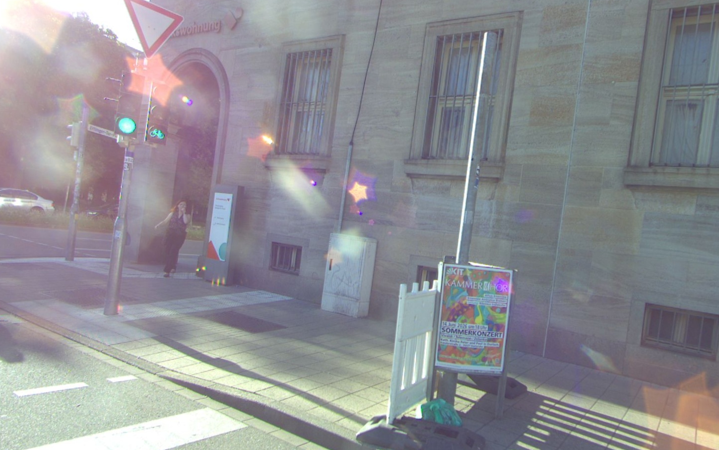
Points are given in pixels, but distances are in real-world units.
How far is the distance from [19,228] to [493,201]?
19.2 m

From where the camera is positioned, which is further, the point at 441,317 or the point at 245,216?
the point at 245,216

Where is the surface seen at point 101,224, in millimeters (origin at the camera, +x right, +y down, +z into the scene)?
(-11428, 16, 23191)

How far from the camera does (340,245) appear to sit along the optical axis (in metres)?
8.39

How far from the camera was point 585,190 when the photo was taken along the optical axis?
6376 mm

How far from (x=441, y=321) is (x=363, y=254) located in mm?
4079

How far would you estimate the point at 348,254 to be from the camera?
827cm

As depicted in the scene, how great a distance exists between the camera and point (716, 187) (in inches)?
212

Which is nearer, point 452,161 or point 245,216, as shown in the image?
point 452,161

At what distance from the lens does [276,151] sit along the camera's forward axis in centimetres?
985

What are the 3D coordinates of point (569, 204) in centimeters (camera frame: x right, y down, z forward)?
(288, -28, 648)

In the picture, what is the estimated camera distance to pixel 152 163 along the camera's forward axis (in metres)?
12.7

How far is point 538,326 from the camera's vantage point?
6.57 metres

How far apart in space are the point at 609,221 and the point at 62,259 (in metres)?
12.7

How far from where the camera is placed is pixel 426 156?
8.01 metres

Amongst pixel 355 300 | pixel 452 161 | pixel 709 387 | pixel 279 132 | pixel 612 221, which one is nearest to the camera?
pixel 709 387

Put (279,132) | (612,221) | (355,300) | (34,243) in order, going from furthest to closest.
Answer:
(34,243) > (279,132) > (355,300) > (612,221)

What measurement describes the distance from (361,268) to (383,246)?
521 millimetres

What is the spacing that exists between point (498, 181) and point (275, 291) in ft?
15.9

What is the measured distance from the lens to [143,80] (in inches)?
272

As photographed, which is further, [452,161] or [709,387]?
[452,161]

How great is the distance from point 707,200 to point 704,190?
133 millimetres

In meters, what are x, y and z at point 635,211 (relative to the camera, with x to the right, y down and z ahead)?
(3.53, -0.18, 5.98)
